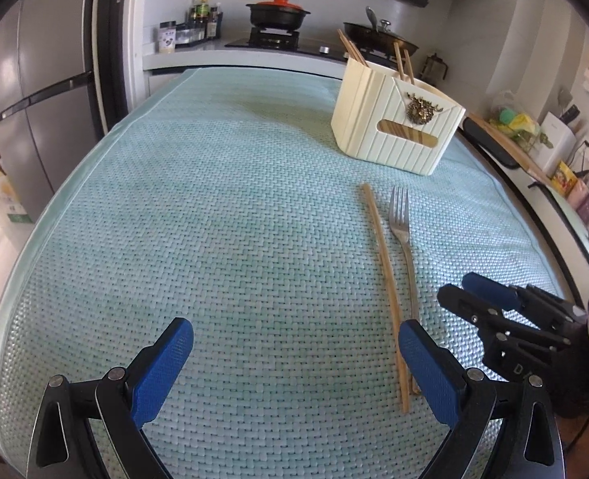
Which sits in front relative to the camera, the stove located at (274,39) or the wooden chopstick located at (391,289)?
A) the stove
B) the wooden chopstick
B) the wooden chopstick
distance camera the cream ribbed utensil holder located at (393,120)
A) 50.4 cm
B) 94.2 cm
C) 27.0 cm
D) 175.9 cm
C) 27.0 cm
Could you check which is nearer to the camera, pixel (330,102) or pixel (82,268)?
A) pixel (330,102)
B) pixel (82,268)
B) pixel (82,268)
Measure how much further back the metal fork located at (403,245) is relative to pixel (300,406).
A) 6.2 cm
B) 10.1 cm
B) 10.1 cm
Identify whichever of pixel (105,295) and the woven blue mat located at (216,225) lies farther from the camera.
A) pixel (105,295)
B) the woven blue mat located at (216,225)
B) the woven blue mat located at (216,225)
